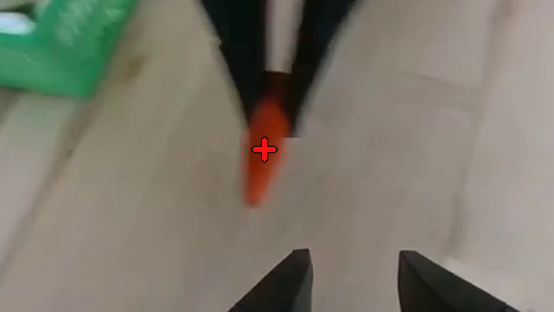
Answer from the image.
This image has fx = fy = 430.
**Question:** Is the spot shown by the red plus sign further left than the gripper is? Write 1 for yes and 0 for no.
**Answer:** 1

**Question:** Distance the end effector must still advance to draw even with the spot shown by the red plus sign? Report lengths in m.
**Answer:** Roughly 0.027m.

